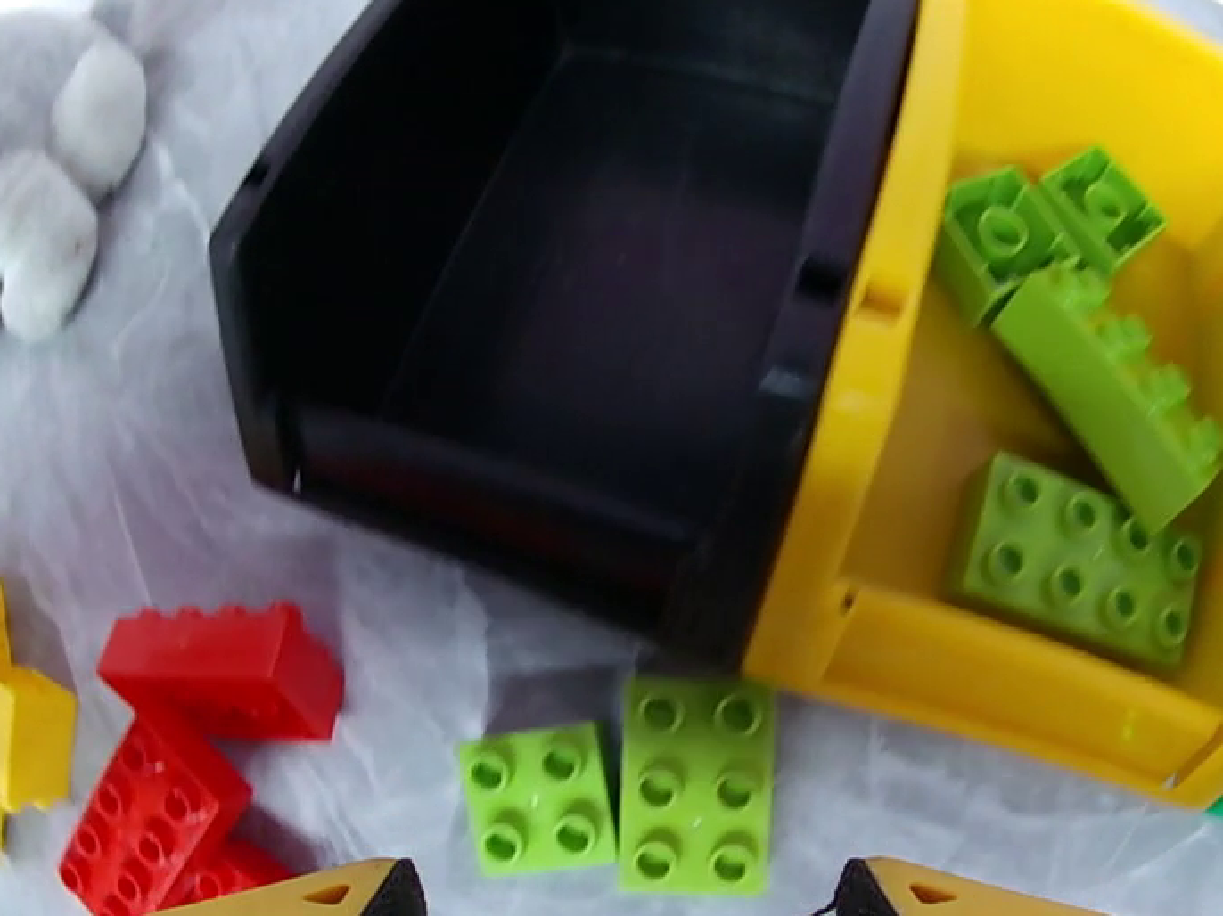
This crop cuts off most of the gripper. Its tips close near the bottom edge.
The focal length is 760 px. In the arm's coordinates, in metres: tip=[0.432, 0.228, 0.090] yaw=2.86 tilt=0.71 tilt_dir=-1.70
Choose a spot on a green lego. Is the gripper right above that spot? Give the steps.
Green lego: at (1159, 455)
Spot straight below the gripper: (670, 823)
Gap right in the picture ≈ 0.109 m
Gap up in the picture ≈ 0.070 m
Picture right, in the arm's axes = (cos(yaw), sin(yaw)) = (cos(2.86), sin(2.86)) = (-0.961, 0.278)
Picture up, in the arm's axes = (-sin(yaw), cos(yaw)) = (-0.278, -0.961)
Move = gap right × picture right + gap up × picture up = 0.109 × (-0.961, 0.278) + 0.070 × (-0.278, -0.961) = (-0.124, -0.037) m
Target = tip + move = (0.432, 0.228) + (-0.124, -0.037) = (0.308, 0.191) m
Distance to move = √((-0.124)² + (-0.037)²) = 0.129 m
Lined up (within 0.02 m)? 0.129 ≥ 0.02, so no
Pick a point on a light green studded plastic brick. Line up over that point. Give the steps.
Light green studded plastic brick: at (699, 740)
Spot straight below the gripper: (670, 823)
Gap right in the picture ≈ 0.006 m
Gap up in the picture ≈ 0.017 m
Picture right, in the arm's axes = (cos(yaw), sin(yaw)) = (cos(2.86), sin(2.86)) = (-0.961, 0.278)
Picture up, in the arm's axes = (-sin(yaw), cos(yaw)) = (-0.278, -0.961)
Move = gap right × picture right + gap up × picture up = 0.006 × (-0.961, 0.278) + 0.017 × (-0.278, -0.961) = (-0.010, -0.015) m
Target = tip + move = (0.432, 0.228) + (-0.010, -0.015) = (0.422, 0.213) m
Distance to move = √((-0.010)² + (-0.015)²) = 0.018 m
Lined up before moving (within 0.02 m)? 0.018 < 0.02, so yes
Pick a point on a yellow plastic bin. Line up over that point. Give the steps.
Yellow plastic bin: at (1031, 70)
Spot straight below the gripper: (670, 823)
Gap right in the picture ≈ 0.108 m
Gap up in the picture ≈ 0.182 m
Picture right, in the arm's axes = (cos(yaw), sin(yaw)) = (cos(2.86), sin(2.86)) = (-0.961, 0.278)
Picture up, in the arm's axes = (-sin(yaw), cos(yaw)) = (-0.278, -0.961)
Move = gap right × picture right + gap up × picture up = 0.108 × (-0.961, 0.278) + 0.182 × (-0.278, -0.961) = (-0.154, -0.145) m
Target = tip + move = (0.432, 0.228) + (-0.154, -0.145) = (0.278, 0.083) m
Distance to move = √((-0.154)² + (-0.145)²) = 0.212 m
Lined up before moving (within 0.02 m)? 0.212 ≥ 0.02, so no
